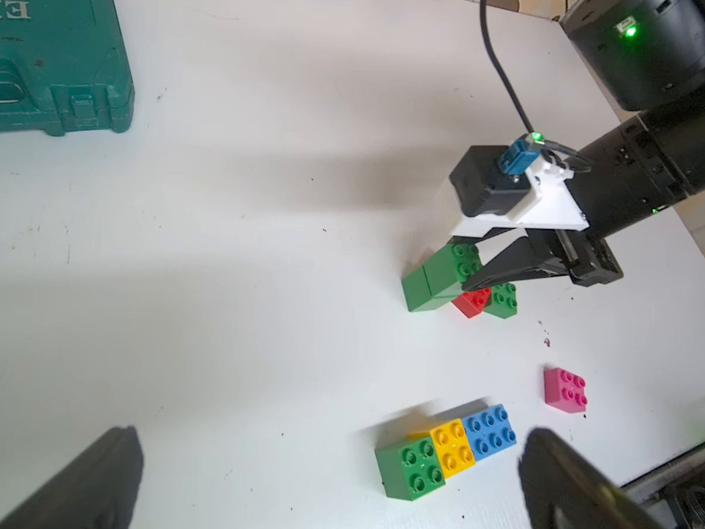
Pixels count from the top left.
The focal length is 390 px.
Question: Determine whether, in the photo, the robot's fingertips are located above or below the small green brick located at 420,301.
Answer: Below.

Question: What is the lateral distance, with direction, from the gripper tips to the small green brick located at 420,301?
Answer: Right 8.4 cm.

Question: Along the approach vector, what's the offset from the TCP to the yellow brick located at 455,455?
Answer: 12.8 cm.

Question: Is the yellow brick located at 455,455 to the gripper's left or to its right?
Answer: Right.

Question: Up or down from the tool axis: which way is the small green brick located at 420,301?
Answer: Down.

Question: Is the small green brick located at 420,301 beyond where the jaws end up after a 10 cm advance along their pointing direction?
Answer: Yes.

